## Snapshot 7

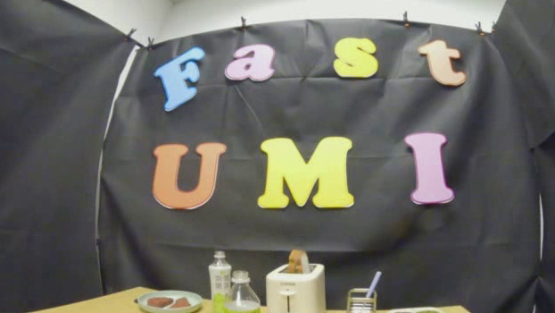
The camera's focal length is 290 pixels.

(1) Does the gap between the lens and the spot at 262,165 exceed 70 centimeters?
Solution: Yes
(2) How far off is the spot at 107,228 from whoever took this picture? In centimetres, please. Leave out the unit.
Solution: 108.7
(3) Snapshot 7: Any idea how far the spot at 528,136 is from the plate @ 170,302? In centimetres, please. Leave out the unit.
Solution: 143.7
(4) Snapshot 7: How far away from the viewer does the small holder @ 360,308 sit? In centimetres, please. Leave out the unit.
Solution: 59.4
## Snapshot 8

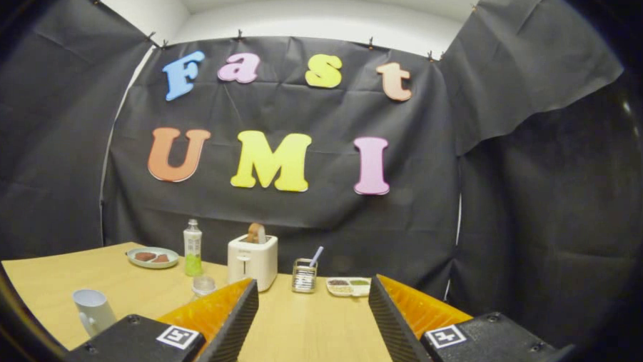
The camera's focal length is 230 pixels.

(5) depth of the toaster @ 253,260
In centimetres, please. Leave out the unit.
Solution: 59.1
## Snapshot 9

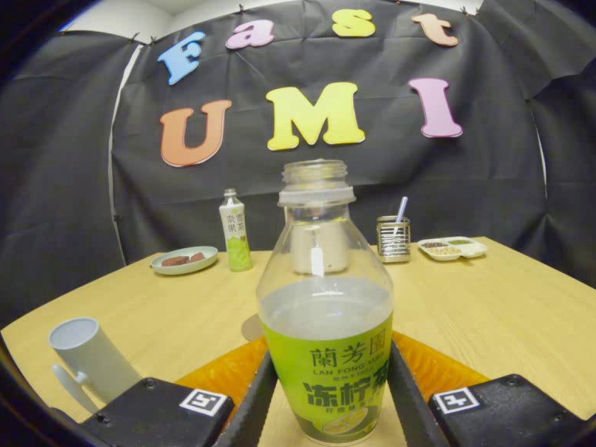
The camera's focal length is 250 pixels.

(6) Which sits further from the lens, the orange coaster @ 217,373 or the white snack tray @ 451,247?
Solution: white snack tray
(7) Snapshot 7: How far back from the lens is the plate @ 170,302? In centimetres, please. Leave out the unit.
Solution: 73.5
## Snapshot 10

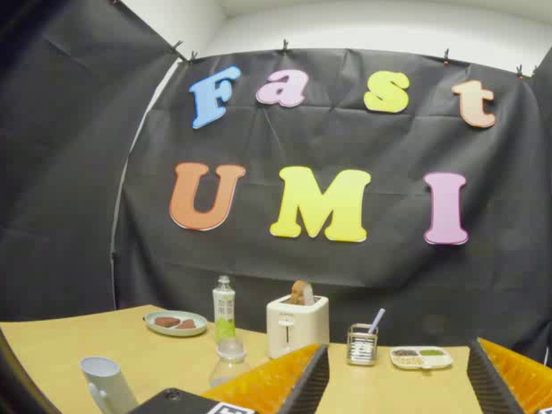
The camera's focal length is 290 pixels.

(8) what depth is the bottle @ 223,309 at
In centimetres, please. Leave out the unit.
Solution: 73.1
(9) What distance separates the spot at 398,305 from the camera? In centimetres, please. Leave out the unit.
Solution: 81.4
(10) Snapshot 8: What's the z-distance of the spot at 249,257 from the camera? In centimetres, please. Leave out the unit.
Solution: 59.0
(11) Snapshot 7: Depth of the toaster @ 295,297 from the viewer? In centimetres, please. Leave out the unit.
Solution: 58.9
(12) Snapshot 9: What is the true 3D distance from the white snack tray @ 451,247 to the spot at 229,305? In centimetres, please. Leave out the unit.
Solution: 49.8
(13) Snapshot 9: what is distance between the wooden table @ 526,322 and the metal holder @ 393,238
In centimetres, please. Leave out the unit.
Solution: 36.4
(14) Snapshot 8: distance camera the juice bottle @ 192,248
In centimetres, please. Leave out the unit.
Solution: 62.5
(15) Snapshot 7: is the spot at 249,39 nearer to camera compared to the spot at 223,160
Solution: No
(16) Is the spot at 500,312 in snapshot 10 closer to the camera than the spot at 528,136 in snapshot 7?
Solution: Yes
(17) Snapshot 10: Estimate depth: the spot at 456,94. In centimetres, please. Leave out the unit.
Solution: 94.2
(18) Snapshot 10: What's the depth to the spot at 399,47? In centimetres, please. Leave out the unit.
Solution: 114.1
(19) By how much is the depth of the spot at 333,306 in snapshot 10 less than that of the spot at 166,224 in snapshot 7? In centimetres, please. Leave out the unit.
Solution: 17.2
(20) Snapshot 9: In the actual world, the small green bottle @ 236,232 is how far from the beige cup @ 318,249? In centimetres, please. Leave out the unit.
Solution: 50.5
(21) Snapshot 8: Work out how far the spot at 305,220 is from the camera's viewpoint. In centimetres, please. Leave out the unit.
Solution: 91.4
